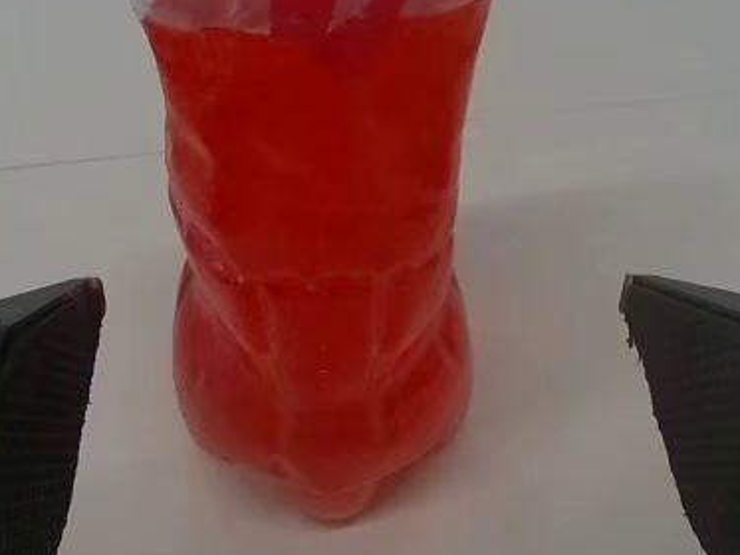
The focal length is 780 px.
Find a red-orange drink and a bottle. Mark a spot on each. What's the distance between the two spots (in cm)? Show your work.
Red-orange drink: at (314, 143), depth ≈ 10.3 cm
Bottle: at (280, 42), depth ≈ 9.5 cm
Difference across the image ≈ 1.2 cm
Depth difference = 10.3 − 9.5 = 0.8 cm
Distance = √(difference across the image² + depth difference²) = √(1.2² + 0.8²) = 1.4 cm
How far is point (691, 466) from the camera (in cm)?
8.6
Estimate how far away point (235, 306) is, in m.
0.121
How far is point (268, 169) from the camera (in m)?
0.105
